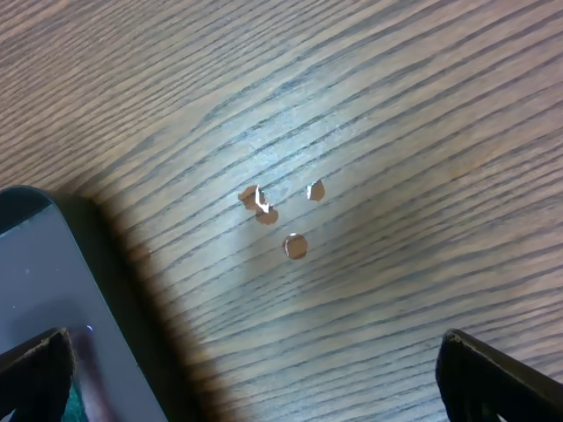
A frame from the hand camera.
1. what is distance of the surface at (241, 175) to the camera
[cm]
I'd say 20.5 centimeters.
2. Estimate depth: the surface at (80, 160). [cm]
Close to 21.5 centimeters.
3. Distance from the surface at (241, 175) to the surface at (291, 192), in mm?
Around 29 millimeters.
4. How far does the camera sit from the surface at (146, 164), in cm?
It's 21.1 centimeters away.
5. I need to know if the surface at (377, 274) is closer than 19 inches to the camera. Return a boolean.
True
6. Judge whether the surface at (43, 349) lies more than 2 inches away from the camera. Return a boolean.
True
